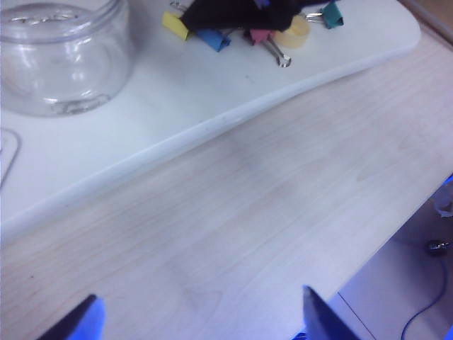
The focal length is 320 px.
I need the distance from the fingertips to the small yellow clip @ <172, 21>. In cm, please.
approximately 23.7 cm

